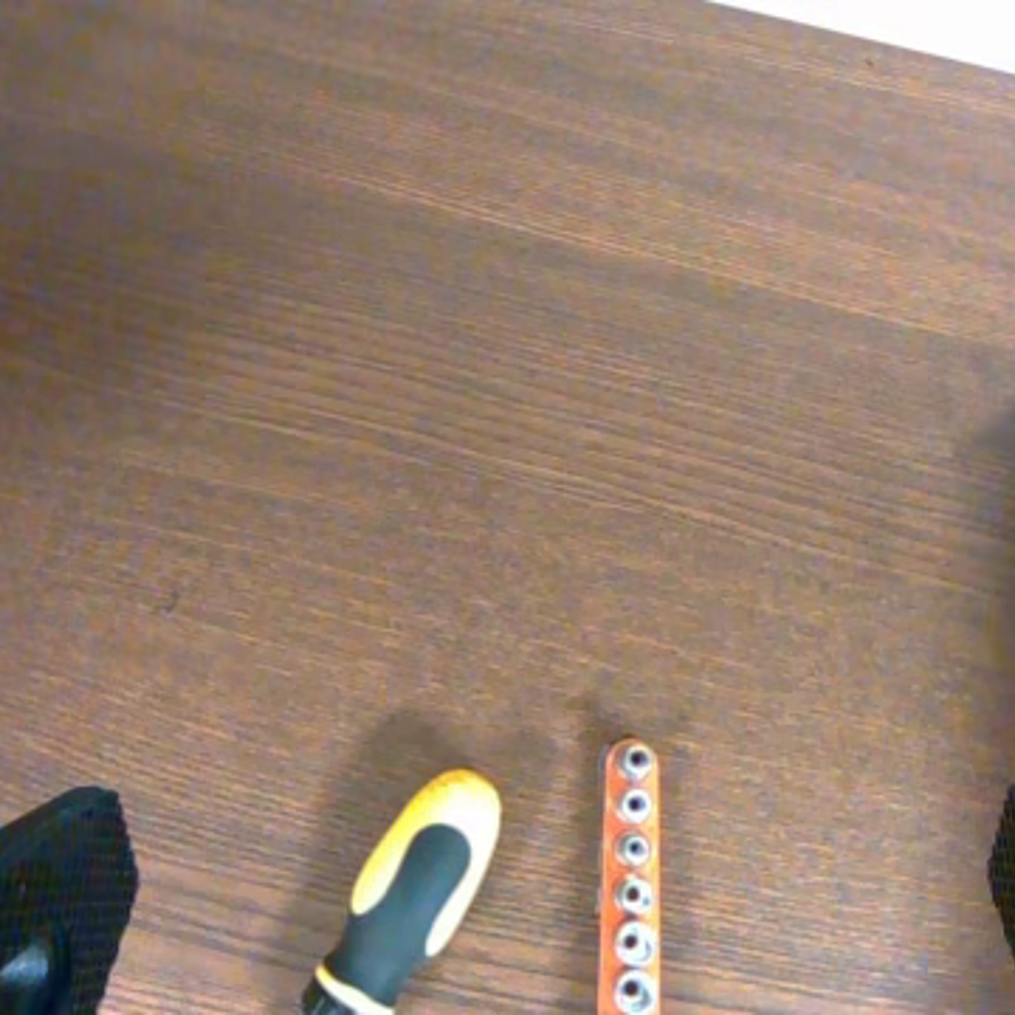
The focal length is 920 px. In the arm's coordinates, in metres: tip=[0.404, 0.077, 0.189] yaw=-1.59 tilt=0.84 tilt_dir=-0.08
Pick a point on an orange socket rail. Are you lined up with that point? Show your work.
Orange socket rail: at (632, 765)
Spot straight below the gripper: (520, 859)
Gap right in the picture: about 0.032 m
Gap up in the picture: about 0.027 m
Picture right, in the arm's axes = (cos(yaw), sin(yaw)) = (cos(-1.59), sin(-1.59)) = (-0.019, -1.000)
Picture up, in the arm's axes = (-sin(yaw), cos(yaw)) = (1.000, -0.019)
Move = gap right * picture right + gap up * picture up = 0.032 * (-0.019, -1.000) + 0.027 * (1.000, -0.019) = (0.026, -0.033) m
New position = tip + move = (0.404, 0.077) + (0.026, -0.033) = (0.430, 0.044) m
Length of the move = sqrt(0.026^2 + (-0.033)^2) = 0.042 m
Lined up (within 0.02 m)? 0.042 >= 0.02, so no
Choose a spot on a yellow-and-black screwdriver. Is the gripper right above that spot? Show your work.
Yellow-and-black screwdriver: at (418, 878)
Spot straight below the gripper: (520, 859)
Gap right in the picture: about -0.028 m
Gap up in the picture: about -0.006 m
Picture right, in the arm's axes = (cos(yaw), sin(yaw)) = (cos(-1.59), sin(-1.59)) = (-0.019, -1.000)
Picture up, in the arm's axes = (-sin(yaw), cos(yaw)) = (1.000, -0.019)
Move = gap right * picture right + gap up * picture up = -0.028 * (-0.019, -1.000) + (-0.006) * (1.000, -0.019) = (-0.005, 0.028) m
New position = tip + move = (0.404, 0.077) + (-0.005, 0.028) = (0.399, 0.105) m
Length of the move = sqrt((-0.005)^2 + 0.028^2) = 0.028 m
Lined up (within 0.02 m)? 0.028 >= 0.02, so no
